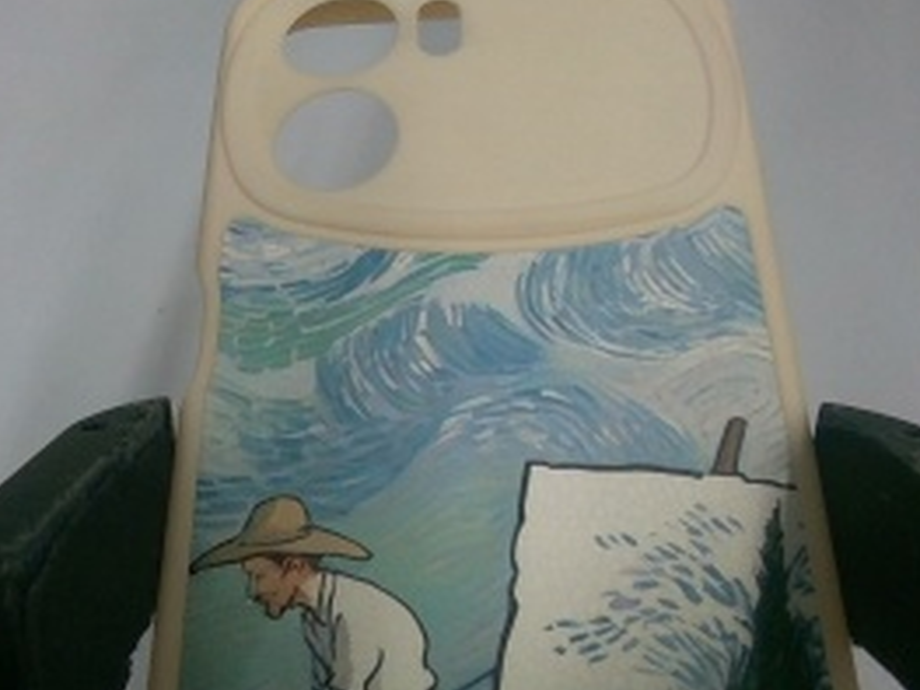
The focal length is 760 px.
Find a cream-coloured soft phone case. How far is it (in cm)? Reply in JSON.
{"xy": [498, 488], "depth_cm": 8.3}
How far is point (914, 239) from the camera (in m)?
0.228
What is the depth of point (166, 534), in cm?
8.3
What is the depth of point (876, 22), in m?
0.260
